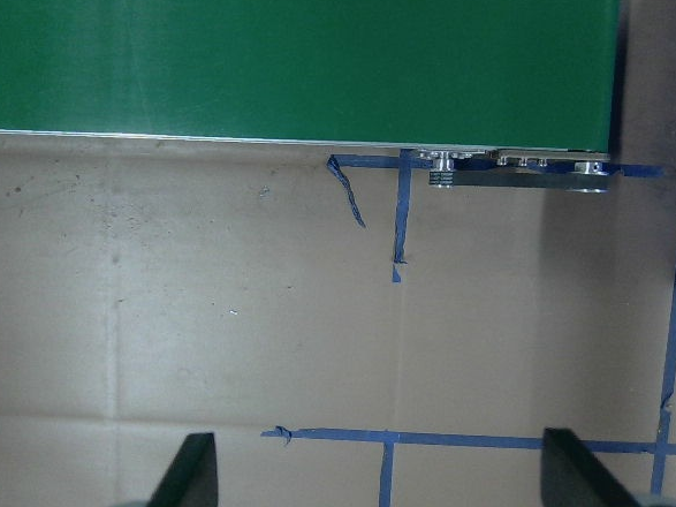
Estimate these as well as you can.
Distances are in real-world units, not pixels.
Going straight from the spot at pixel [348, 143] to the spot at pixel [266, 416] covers 252 millimeters.
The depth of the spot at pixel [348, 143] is 379 millimeters.
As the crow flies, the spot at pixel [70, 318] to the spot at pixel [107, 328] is 34 millimeters.
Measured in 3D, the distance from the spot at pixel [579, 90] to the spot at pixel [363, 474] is 358 millimeters.
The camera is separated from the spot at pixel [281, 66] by 375 millimeters.
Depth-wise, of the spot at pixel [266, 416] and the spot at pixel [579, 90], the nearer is the spot at pixel [579, 90].
